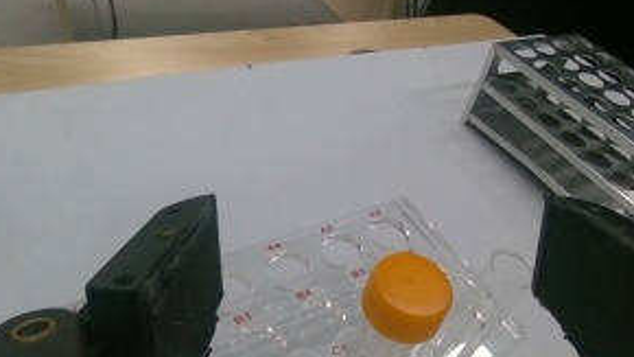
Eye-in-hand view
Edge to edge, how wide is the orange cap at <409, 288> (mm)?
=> That'd be about 19mm.
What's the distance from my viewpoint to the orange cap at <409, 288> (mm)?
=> Estimated at 114mm.
